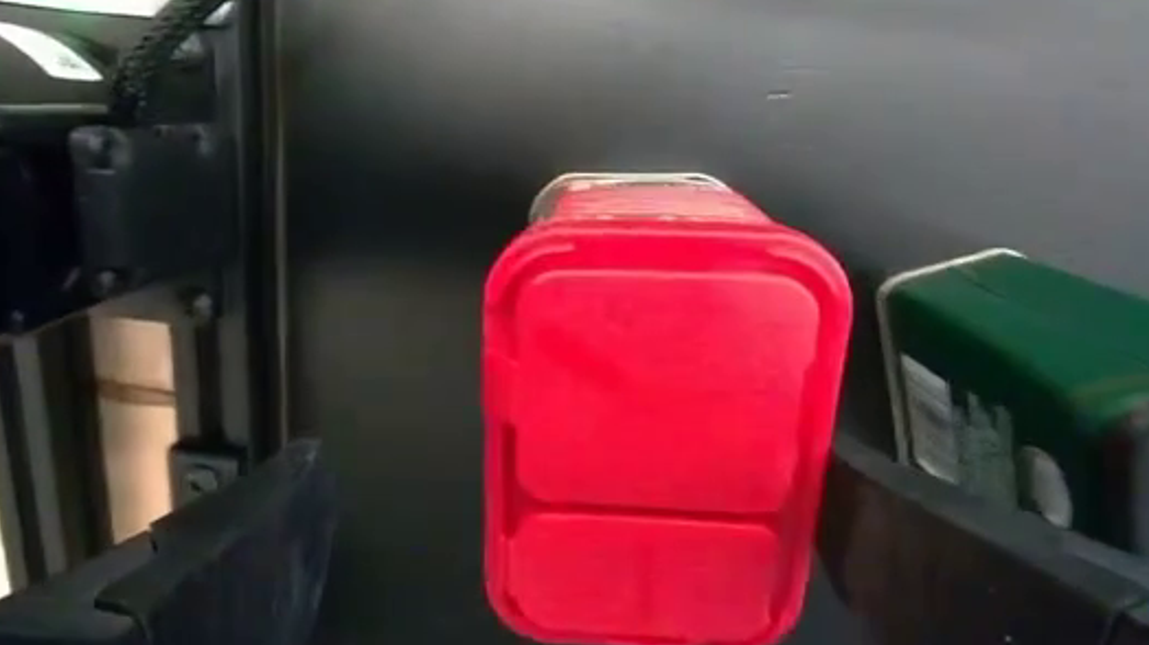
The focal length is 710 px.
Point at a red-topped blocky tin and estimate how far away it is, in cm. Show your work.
Pixel: (661, 444)
Endpoints: (484, 406), (834, 419)
Apparent size = √((834 − 484)² + (419 − 406)²) = 350 px
Physical size ≈ 4.4 cm
Depth = focal length × physical size ÷ apparent size = 710 × 4.4 ÷ 350 = 8.9 cm
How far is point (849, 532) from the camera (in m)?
0.094
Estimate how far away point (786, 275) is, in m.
0.083
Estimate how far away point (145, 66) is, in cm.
14.8
